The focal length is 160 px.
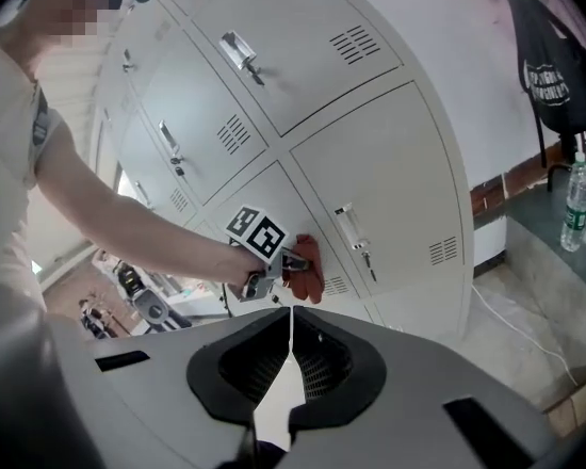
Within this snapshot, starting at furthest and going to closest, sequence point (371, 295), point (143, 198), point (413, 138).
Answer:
point (143, 198) > point (371, 295) > point (413, 138)

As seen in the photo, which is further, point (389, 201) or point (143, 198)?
point (143, 198)

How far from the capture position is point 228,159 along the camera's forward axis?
324mm

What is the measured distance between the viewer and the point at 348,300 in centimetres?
42.6

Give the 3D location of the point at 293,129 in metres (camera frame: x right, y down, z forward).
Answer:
(0.002, -0.190, 0.262)

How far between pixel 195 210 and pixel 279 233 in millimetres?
325

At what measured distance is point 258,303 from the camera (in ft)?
1.884

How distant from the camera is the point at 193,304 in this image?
220.2cm

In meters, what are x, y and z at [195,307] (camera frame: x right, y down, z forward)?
(-1.571, 1.195, 2.247)

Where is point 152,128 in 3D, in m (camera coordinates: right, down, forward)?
(-0.415, -0.316, 0.332)

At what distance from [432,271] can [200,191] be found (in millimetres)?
611

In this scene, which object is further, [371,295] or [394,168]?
[371,295]

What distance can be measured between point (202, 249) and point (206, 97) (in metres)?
0.336

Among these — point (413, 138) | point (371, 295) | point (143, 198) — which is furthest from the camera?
point (143, 198)

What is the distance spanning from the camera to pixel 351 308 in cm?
44.1

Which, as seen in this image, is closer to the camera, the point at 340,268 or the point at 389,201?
the point at 389,201

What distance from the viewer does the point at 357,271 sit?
1.212ft

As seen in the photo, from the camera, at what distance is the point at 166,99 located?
0.280m

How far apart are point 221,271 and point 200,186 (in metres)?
0.273

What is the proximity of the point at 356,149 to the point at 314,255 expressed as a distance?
222 millimetres

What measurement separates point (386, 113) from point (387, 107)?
11 mm

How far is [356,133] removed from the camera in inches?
9.34

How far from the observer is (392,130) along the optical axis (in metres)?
0.217
